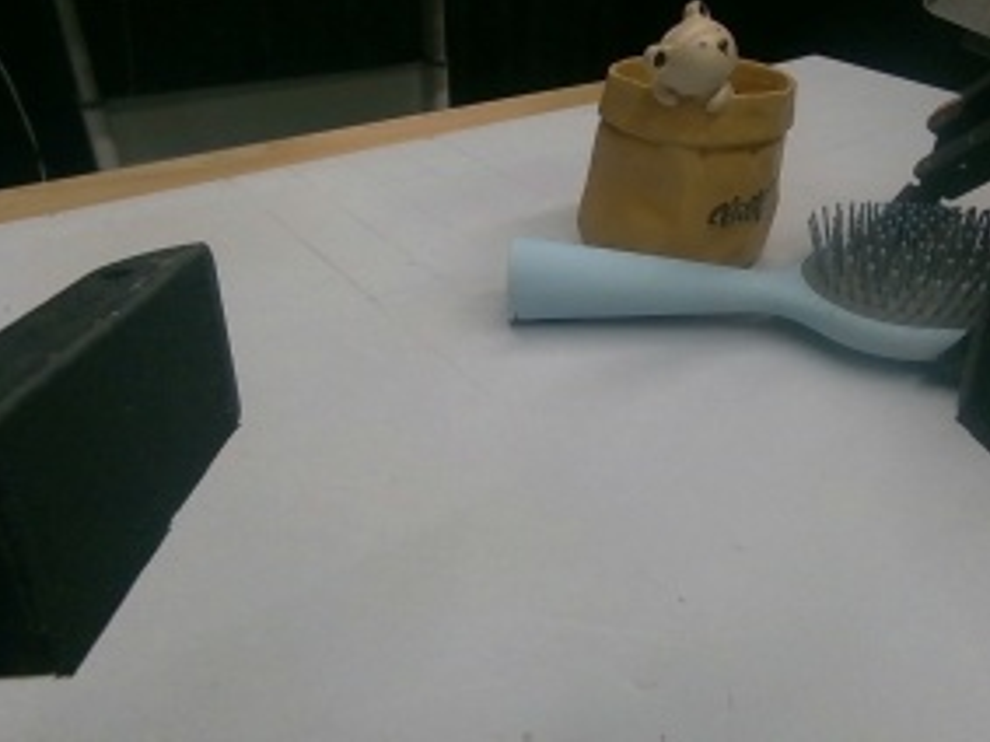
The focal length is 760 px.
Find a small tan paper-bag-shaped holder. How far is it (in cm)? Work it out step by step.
Position in the image: (680, 194)
Edge pixels: (595, 138), (778, 172)
Apparent size = sqrt((778 - 595)^2 + (172 - 138)^2) = 186 px
Real size ≈ 7.3 cm
Depth = focal length * real size / apparent size = 760 * 7.3 / 186 = 29.8 cm
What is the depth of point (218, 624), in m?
0.168
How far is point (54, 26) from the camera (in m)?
1.350
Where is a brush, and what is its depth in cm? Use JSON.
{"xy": [886, 288], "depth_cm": 26.3}
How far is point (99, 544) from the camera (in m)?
0.066
